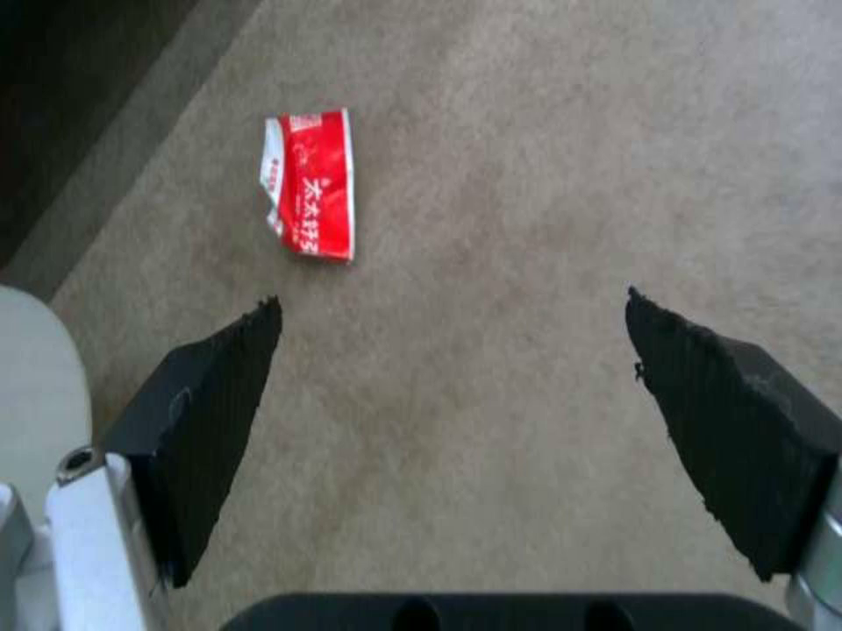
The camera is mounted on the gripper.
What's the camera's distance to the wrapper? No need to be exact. About 19 inches.
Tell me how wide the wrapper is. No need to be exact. About 4 inches.
